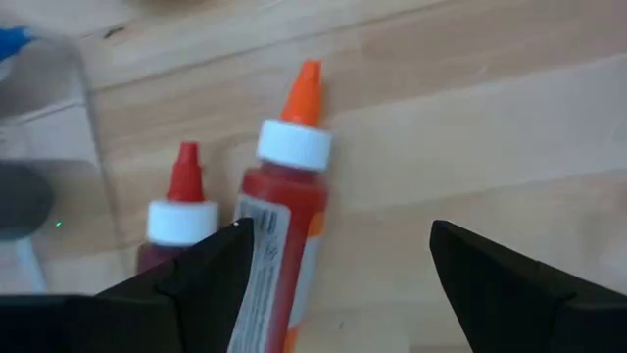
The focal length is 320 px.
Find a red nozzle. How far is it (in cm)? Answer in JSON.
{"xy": [186, 182], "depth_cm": 13.1}
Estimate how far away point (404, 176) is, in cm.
14.1
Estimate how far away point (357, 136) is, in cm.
14.2
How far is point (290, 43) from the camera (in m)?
0.14
